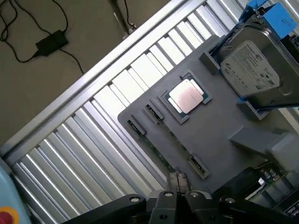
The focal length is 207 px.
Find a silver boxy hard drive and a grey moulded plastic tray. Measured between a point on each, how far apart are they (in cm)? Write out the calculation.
Silver boxy hard drive: at (254, 71), depth ≈ 23.6 cm
Grey moulded plastic tray: at (217, 124), depth ≈ 32.7 cm
Gap in the image plane ≈ 6.5 cm
Depth gap = 32.7 − 23.6 = 9.1 cm
Distance = √(gap in the image plane² + depth gap²) = √(6.5² + 9.1²) = 11.2 cm
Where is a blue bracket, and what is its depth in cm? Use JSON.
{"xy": [277, 16], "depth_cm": 17.0}
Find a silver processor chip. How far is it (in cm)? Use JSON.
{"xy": [186, 96], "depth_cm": 31.2}
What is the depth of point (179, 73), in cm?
32.5
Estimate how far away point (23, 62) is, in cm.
119.2
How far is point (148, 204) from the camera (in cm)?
10.8
